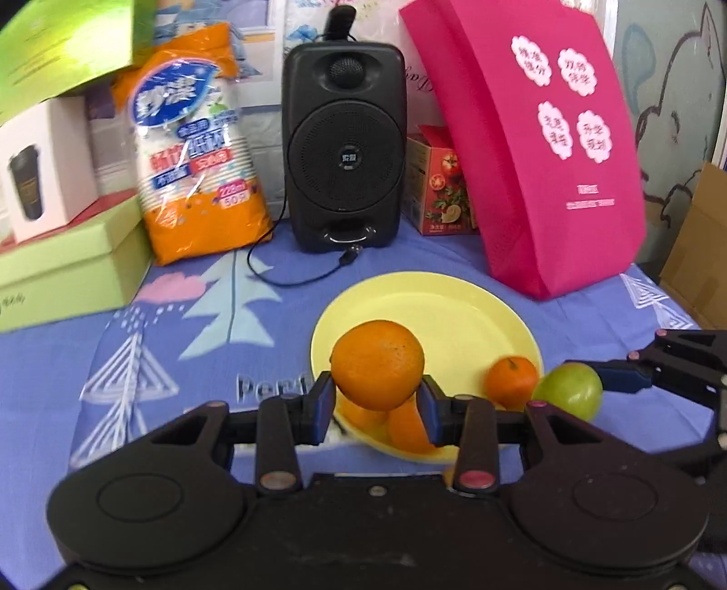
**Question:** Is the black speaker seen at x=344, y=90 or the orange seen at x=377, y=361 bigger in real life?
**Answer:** the black speaker

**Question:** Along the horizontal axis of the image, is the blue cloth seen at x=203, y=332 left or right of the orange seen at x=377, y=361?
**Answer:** left

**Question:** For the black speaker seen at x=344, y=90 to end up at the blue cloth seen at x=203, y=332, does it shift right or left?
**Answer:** left

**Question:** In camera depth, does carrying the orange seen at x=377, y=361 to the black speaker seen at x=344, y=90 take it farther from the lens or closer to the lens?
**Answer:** farther

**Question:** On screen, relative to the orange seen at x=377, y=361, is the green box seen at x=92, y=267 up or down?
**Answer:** up

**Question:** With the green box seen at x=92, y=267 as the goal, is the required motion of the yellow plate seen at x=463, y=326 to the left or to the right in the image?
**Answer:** left

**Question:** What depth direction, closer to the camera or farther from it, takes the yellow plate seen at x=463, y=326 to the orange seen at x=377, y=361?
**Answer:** closer

